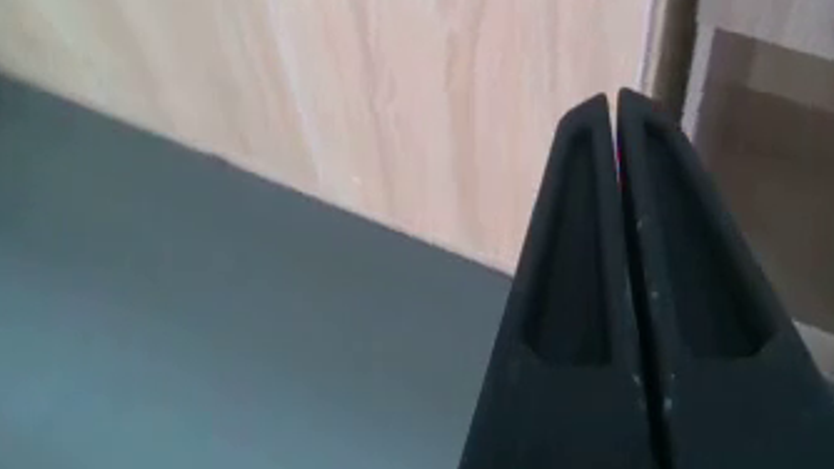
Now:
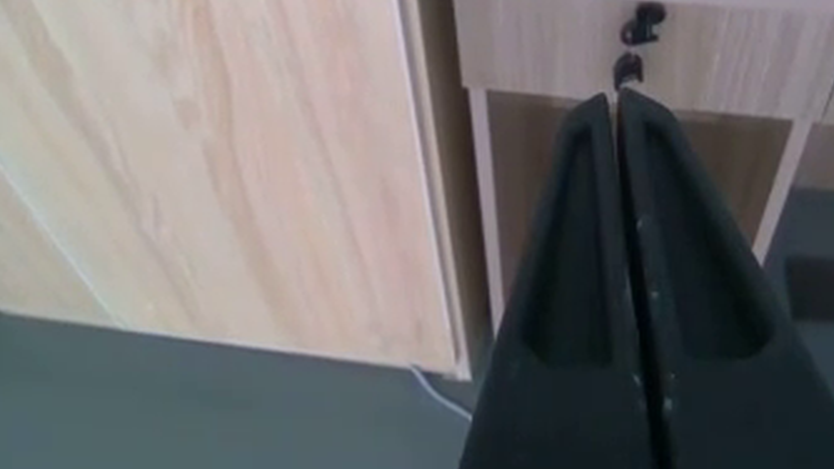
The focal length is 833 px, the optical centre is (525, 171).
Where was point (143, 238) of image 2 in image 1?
[372, 114]
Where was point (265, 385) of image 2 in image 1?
[434, 278]
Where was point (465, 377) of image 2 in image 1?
hidden
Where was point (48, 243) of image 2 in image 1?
[291, 103]
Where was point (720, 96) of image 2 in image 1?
out of view
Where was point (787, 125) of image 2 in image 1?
out of view
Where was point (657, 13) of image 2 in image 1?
out of view
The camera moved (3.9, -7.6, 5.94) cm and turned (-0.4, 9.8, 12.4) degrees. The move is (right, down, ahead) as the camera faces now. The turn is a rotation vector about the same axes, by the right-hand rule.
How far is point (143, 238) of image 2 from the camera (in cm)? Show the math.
Same point in image 1: (372, 114)
Lens distortion: small
With the camera's turn undone = (372, 114) rotated by (0.4, -9.8, -12.4) degrees = (209, 157)
Shift in y = 157 - 238 = -81 px
Pixels from centre = 157 - 171 = -14 px
Depth = (focal length · move down - pixels from centre · move ahead) / shift = (833 · (-7.6) - (-14) · 5.94) / (-81) = (-6330.8 - (-83.16)) / (-81) = -6247.64 / (-81) = 77.1 cm
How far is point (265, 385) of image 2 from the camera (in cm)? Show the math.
Same point in image 1: (434, 278)
Lens distortion: small
With the camera's turn undone = (434, 278) rotated by (0.4, -9.8, -12.4) degrees = (313, 309)
Shift in y = 309 - 385 = -76 px
Pixels from centre = 309 - 171 = 138 px
Depth = (focal length · move down - pixels from centre · move ahead) / shift = (833 · (-7.6) - 138 · 5.94) / (-76) = (-6330.8 - 819.72) / (-76) = -7150.52 / (-76) = 94.1 cm
